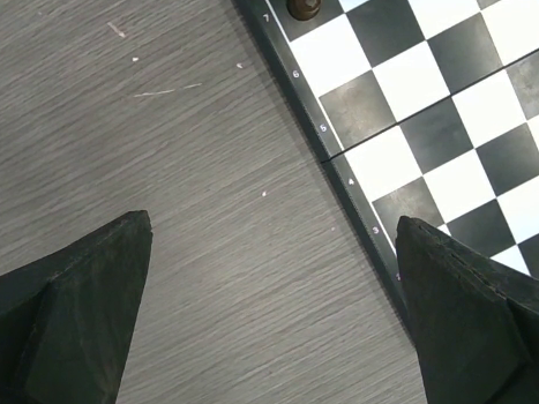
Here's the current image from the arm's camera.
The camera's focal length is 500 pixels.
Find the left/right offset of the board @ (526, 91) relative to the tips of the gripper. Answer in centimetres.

13.5 centimetres to the right

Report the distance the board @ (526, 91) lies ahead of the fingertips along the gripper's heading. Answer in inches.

4.6 inches

